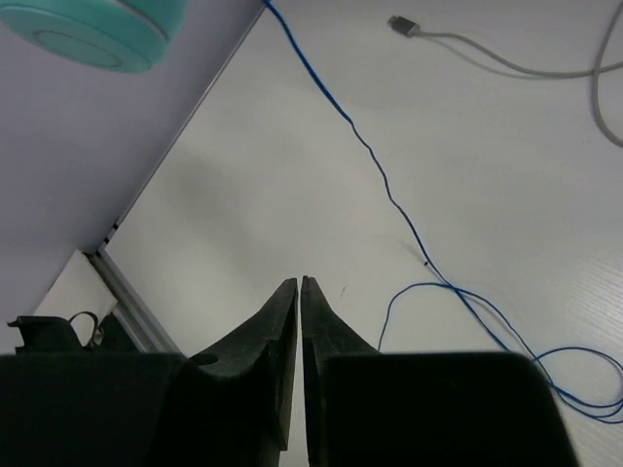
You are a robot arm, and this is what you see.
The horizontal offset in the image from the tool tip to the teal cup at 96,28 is 3.3 inches left.
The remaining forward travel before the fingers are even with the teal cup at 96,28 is 3.4 inches.
